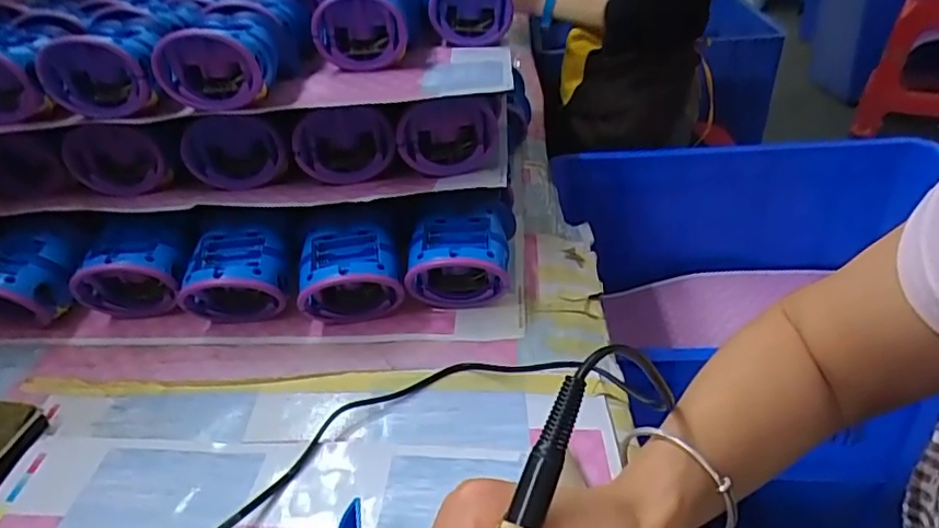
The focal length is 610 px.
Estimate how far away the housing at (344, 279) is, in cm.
49.2
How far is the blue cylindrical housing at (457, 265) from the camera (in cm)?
50.1
